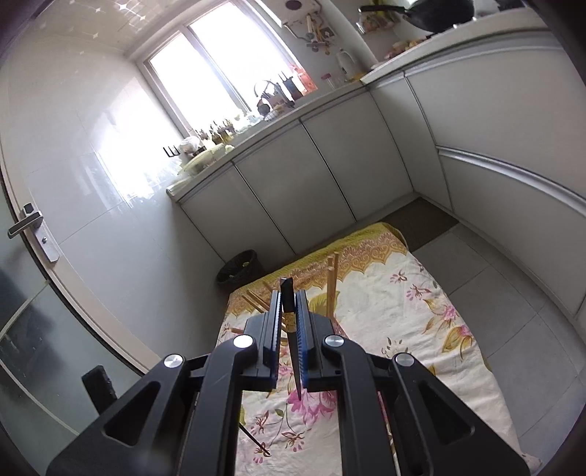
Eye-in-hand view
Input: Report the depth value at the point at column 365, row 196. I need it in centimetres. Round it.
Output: 119 cm.
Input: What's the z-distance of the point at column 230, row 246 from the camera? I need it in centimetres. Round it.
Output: 130 cm.
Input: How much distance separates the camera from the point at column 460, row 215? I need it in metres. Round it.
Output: 0.77 m.
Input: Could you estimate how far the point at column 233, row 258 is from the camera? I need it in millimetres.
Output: 1268 mm.
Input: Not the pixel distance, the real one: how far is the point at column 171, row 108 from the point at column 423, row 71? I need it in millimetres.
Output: 1836 mm.
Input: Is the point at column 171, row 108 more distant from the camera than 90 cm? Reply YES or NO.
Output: YES.
